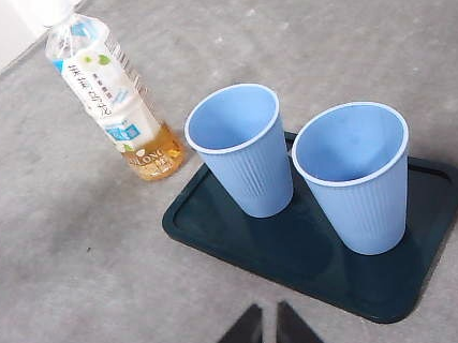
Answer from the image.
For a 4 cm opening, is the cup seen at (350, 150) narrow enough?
nope
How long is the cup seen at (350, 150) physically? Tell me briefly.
Roughly 11.7 cm at its longest.
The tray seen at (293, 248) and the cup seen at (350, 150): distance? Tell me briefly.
I get 10.3 cm.
